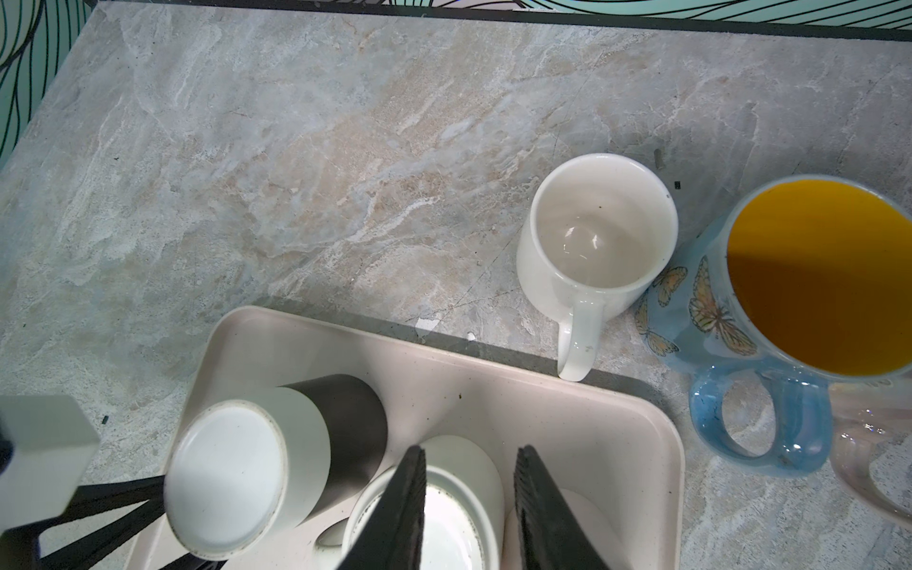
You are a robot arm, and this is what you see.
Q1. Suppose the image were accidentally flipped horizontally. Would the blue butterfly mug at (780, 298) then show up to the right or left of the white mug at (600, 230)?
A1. left

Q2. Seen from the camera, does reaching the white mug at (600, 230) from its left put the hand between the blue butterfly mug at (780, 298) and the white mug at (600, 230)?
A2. no

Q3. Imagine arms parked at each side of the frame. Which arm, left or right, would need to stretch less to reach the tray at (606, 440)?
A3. right

